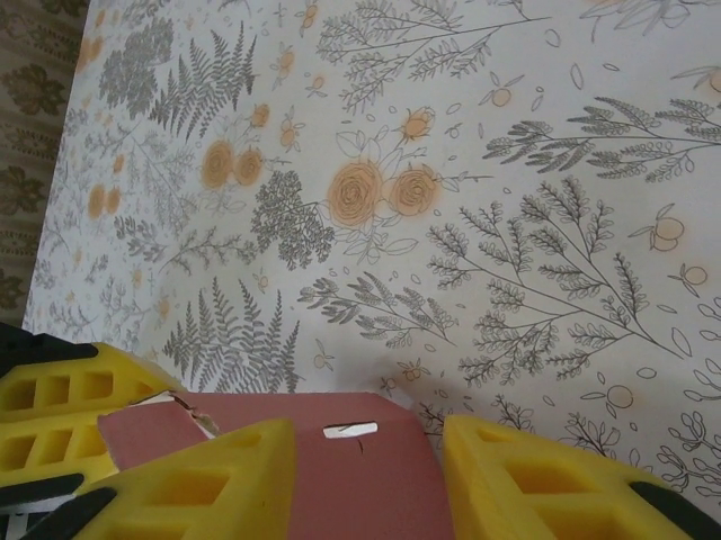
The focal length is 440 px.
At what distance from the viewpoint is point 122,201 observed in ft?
1.46

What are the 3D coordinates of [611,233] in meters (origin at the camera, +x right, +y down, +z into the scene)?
(0.104, -0.015, 0.184)

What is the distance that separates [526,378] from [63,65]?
2.402ft

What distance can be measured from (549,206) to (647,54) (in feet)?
0.24

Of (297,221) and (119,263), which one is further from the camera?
(119,263)

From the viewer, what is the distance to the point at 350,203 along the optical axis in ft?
0.88

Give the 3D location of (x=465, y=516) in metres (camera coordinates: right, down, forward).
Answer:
(0.018, 0.044, 0.077)

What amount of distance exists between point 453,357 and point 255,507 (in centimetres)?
16.7

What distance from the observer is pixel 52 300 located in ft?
1.71

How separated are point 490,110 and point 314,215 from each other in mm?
123

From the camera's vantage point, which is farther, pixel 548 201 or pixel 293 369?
pixel 293 369

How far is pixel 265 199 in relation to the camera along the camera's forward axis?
315 millimetres

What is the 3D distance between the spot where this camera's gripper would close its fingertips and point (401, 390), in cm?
14.4

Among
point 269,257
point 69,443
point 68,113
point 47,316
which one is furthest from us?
point 68,113

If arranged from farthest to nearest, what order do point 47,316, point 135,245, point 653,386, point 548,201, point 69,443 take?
point 47,316
point 135,245
point 548,201
point 653,386
point 69,443

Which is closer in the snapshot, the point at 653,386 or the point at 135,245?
the point at 653,386

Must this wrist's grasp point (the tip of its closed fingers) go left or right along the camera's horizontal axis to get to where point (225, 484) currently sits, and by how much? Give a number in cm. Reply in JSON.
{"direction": "left", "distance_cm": 2.3}

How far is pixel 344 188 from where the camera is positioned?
10.74 inches

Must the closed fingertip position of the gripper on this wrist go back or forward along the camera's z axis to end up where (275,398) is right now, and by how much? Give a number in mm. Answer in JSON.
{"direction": "forward", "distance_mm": 80}

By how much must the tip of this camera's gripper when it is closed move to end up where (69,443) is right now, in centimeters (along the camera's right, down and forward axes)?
(-9.8, 2.2, 5.0)

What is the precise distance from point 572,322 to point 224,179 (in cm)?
27.2

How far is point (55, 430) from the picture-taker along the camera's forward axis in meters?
0.14

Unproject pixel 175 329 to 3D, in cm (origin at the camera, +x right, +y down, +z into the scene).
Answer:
(-15.6, 4.9, 36.3)

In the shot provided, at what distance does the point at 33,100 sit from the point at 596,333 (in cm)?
73.5

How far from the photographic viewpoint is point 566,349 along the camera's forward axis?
0.620ft

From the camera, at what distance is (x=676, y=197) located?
6.77 inches

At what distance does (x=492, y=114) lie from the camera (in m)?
0.22
